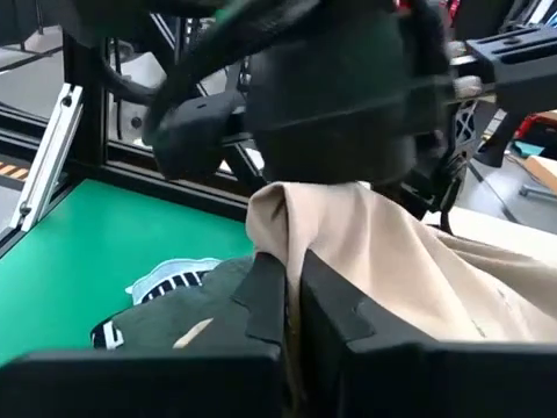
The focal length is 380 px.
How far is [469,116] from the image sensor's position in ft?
1.160

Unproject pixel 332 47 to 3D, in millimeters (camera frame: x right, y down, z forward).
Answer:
(17, -52, 122)

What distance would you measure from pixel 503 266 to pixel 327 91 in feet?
0.432

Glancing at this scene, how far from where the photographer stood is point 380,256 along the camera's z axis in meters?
0.158

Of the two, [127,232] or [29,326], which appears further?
[127,232]

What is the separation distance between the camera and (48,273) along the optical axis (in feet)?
0.997

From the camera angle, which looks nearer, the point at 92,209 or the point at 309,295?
the point at 309,295

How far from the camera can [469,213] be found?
621mm

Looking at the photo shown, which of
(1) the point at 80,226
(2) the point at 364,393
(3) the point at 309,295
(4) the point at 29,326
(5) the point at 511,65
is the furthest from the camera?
(1) the point at 80,226

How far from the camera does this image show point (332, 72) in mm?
121

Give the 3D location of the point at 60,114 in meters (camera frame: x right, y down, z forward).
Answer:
(-0.227, -0.099, 0.372)

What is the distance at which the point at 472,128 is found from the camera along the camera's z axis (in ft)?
1.182

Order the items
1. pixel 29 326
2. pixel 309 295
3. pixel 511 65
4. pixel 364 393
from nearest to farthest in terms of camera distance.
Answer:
pixel 364 393 → pixel 309 295 → pixel 511 65 → pixel 29 326

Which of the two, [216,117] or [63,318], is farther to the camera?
[63,318]

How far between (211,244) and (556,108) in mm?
306

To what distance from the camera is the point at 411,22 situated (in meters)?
0.121

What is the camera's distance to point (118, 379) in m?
0.032

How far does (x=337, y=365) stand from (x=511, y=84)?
14.2 centimetres

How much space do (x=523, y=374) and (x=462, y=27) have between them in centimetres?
35.5

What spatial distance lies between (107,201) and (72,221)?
0.160 ft

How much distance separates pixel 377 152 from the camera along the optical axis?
12.9 centimetres

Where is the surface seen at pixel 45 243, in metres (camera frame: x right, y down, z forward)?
(-0.216, 0.032, 0.330)
